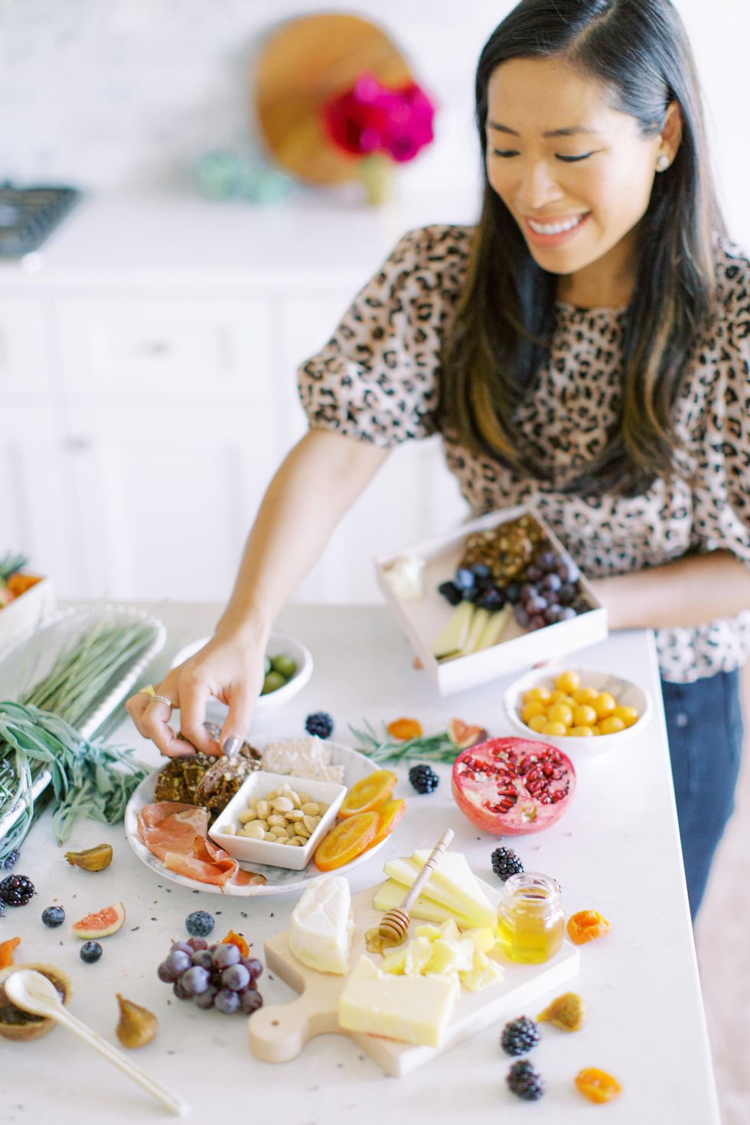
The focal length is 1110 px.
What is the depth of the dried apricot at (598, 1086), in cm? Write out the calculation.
Edges: (575, 1086), (621, 1086)
Real size ≈ 3.9 cm
Size in pixels = 621 − 575 = 46 px
Depth = focal length × real size / size in pixels = 1110 × 3.9 / 46 = 94.1 cm
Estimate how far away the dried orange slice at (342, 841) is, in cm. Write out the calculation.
Edges: (314, 862), (379, 818)
Real size ≈ 8.4 cm
Size in pixels = √((379 − 314)² + (862 − 818)²) = 78 px
Depth = focal length × real size / size in pixels = 1110 × 8.4 / 78 = 119.5 cm
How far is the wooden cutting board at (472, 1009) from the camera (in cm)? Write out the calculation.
Edges: (265, 942), (574, 976)
Real size ≈ 28.2 cm
Size in pixels = √((574 − 265)² + (976 − 942)²) = 311 px
Depth = focal length × real size / size in pixels = 1110 × 28.2 / 311 = 100.6 cm
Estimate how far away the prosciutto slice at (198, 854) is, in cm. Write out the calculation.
Edges: (137, 814), (265, 883)
Real size ≈ 15.7 cm
Size in pixels = √((265 − 137)² + (883 − 814)²) = 145 px
Depth = focal length × real size / size in pixels = 1110 × 15.7 / 145 = 120.2 cm
